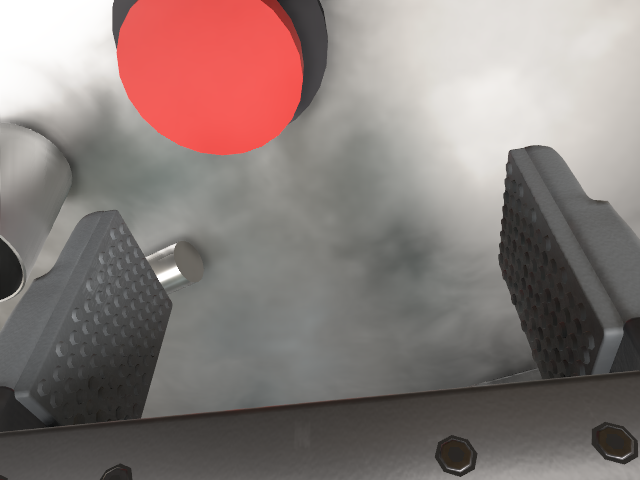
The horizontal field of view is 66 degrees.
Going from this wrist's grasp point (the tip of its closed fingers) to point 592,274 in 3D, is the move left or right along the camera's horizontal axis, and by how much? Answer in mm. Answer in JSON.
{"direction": "right", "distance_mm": 46}

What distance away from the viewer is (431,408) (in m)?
0.06

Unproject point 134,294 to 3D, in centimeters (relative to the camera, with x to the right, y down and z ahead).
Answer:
(-4.8, 1.4, 12.7)

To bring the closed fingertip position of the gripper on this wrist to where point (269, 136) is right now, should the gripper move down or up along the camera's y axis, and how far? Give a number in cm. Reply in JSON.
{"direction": "up", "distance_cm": 4.2}

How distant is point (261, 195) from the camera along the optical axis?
0.896 feet

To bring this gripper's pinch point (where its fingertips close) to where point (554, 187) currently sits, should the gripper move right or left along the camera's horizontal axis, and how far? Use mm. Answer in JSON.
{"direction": "right", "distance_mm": 48}

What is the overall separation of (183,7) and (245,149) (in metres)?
0.06

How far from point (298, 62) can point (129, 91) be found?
0.07 metres

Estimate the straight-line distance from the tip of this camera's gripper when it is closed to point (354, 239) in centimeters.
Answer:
16.5

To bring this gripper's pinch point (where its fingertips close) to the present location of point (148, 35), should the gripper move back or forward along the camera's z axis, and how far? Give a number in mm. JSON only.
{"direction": "forward", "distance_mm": 48}

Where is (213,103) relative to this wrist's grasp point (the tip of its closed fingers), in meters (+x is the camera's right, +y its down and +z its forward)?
(-0.042, -0.053, 0.066)

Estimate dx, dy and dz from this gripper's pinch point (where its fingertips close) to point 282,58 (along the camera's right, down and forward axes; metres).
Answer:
(-0.013, -0.067, 0.053)

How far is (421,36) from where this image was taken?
215 mm

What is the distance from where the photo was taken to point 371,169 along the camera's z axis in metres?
0.26

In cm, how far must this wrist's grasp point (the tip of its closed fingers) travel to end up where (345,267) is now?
18.2

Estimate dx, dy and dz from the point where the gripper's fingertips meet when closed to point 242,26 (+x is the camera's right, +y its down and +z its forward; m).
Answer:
(-0.027, -0.075, 0.046)

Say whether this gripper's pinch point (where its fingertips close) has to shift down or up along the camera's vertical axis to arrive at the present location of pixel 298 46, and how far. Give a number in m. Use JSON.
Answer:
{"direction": "up", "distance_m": 0.072}

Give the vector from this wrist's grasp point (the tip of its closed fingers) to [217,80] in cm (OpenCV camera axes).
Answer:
(-3.9, -6.1, 5.9)

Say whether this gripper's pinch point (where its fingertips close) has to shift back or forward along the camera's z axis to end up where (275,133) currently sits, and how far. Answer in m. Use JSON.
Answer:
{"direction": "forward", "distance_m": 0.075}

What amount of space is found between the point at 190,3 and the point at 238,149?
2.35 inches
